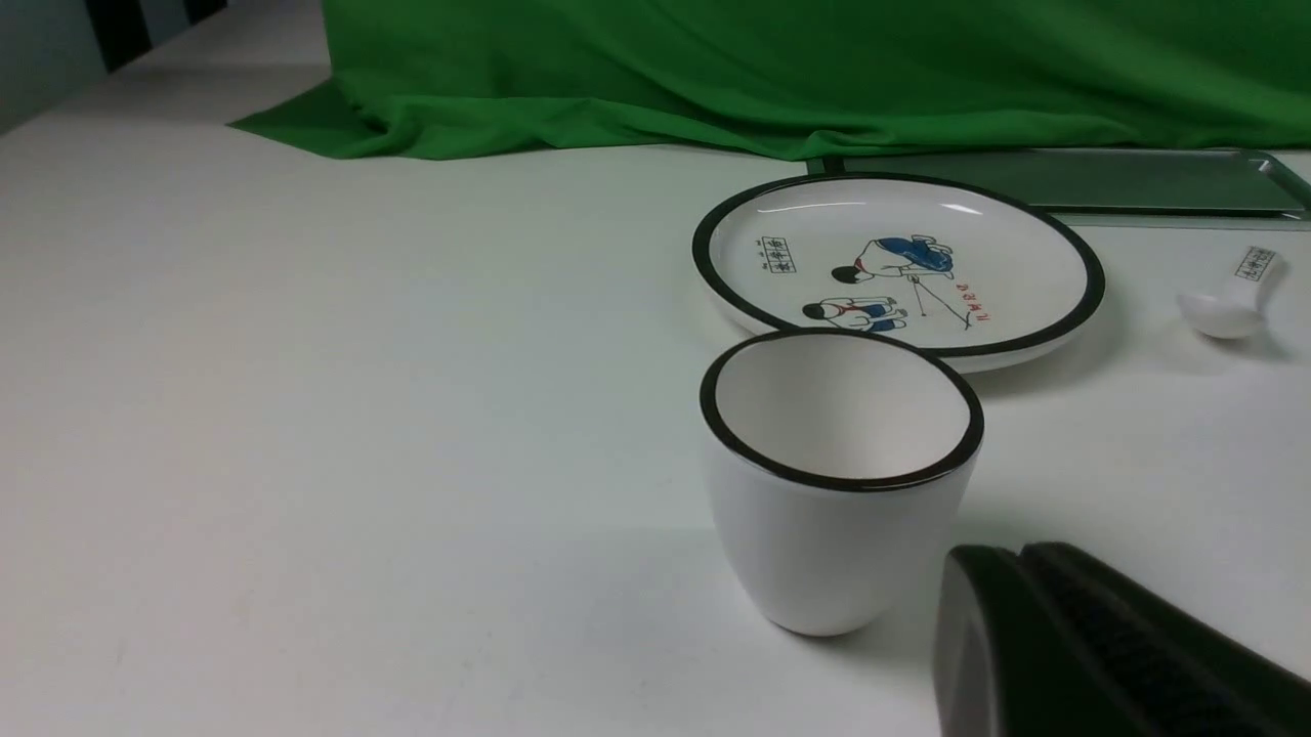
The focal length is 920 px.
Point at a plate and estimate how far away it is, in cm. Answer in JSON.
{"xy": [903, 257], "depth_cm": 48.1}
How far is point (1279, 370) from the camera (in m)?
0.408
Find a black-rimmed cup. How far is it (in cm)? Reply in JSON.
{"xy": [844, 416], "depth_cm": 29.4}
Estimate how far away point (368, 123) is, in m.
0.641
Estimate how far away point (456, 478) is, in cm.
35.2
